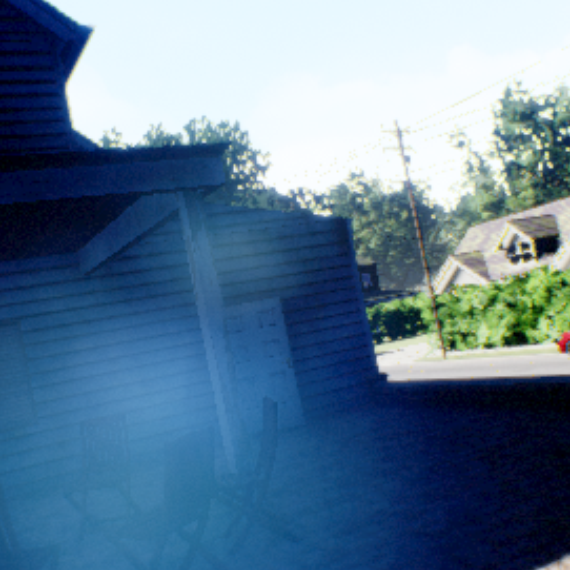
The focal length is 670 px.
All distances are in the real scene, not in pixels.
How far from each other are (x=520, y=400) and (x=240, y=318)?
4495mm

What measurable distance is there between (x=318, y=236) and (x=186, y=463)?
346 inches

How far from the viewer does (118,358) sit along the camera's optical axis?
10548mm

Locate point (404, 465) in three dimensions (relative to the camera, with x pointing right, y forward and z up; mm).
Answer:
(1243, 7366, -1958)

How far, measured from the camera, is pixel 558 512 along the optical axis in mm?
5174

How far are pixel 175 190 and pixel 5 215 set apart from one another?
2.37 m

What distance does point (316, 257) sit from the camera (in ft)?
41.9

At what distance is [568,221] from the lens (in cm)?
4574

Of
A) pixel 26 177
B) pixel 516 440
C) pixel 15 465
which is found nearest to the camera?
pixel 26 177

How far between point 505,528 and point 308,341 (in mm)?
7546

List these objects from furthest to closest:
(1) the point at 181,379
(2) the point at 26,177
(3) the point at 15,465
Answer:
1. (1) the point at 181,379
2. (3) the point at 15,465
3. (2) the point at 26,177

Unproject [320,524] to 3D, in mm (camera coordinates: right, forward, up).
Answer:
(279, 5740, -2055)

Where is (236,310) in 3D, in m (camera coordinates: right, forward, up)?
(-0.88, 11.56, -0.46)

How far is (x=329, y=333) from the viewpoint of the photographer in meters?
12.7

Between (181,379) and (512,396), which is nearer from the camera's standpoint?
(512,396)

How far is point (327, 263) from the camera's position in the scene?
42.2ft

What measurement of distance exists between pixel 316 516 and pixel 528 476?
1.91 m

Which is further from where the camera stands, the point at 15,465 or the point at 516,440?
the point at 15,465

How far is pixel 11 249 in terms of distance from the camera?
9093 mm

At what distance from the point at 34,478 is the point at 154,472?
1895 mm

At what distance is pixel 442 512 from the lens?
18.3 feet

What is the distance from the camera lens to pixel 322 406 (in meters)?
12.4

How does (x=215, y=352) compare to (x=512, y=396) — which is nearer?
(x=215, y=352)
